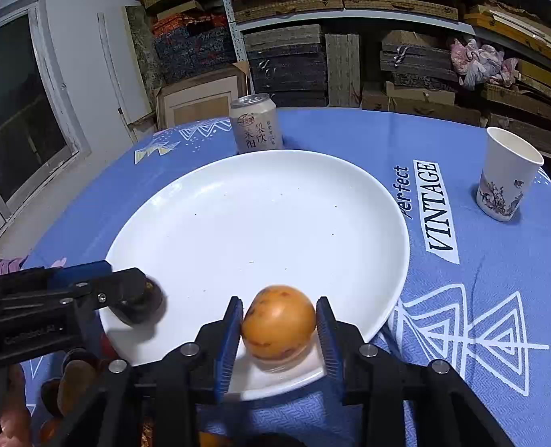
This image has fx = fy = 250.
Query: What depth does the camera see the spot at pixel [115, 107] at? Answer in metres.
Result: About 1.105 m from the camera.
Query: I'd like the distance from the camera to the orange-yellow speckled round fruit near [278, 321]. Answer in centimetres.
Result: That's 10.0 cm.
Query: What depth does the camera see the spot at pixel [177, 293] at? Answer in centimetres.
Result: 18.4 cm, roughly.
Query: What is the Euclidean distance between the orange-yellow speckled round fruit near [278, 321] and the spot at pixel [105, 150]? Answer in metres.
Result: Best guess: 1.488 m.
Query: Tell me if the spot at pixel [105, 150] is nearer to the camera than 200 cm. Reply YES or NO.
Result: YES
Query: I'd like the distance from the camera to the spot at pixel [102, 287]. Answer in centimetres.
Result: Around 10.9 cm.
